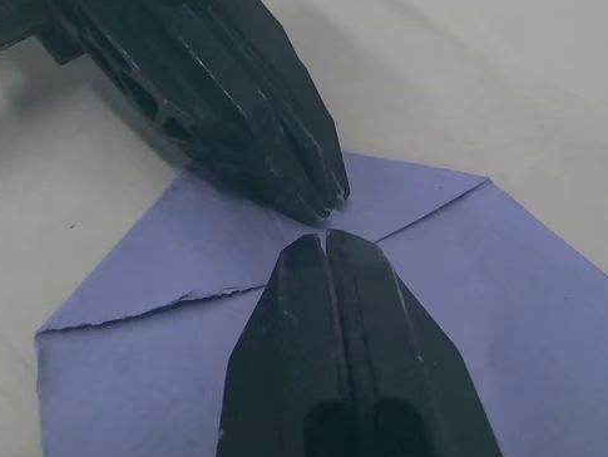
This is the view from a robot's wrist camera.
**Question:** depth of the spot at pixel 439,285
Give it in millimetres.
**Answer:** 101 mm

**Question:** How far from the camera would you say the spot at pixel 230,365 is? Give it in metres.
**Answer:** 0.070 m

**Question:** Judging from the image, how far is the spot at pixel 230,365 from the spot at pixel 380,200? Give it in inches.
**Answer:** 2.2 in

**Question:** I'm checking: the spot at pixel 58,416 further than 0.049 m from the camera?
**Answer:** yep

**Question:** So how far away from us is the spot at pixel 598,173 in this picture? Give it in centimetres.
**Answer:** 13.0 cm

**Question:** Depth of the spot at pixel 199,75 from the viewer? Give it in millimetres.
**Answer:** 93 mm

